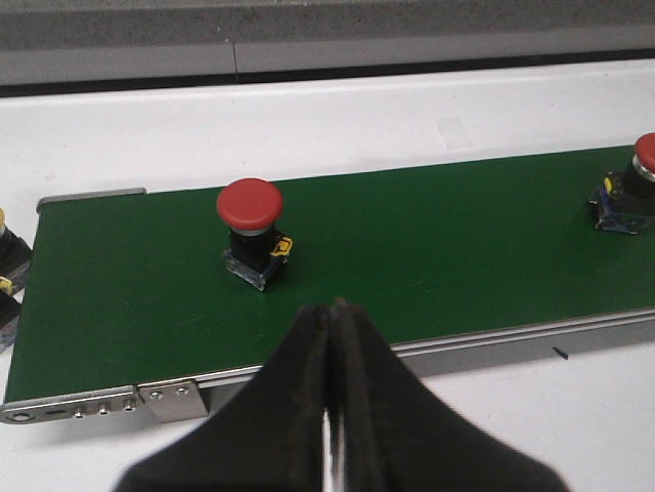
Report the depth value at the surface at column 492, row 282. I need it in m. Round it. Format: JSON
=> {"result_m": 0.36}
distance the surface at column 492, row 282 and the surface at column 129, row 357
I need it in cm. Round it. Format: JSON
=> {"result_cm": 25}
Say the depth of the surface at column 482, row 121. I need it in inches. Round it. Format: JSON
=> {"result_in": 22}
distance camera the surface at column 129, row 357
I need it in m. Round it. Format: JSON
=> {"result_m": 0.31}
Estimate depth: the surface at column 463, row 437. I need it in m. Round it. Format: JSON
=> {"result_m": 0.07}
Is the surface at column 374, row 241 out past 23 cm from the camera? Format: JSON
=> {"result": true}
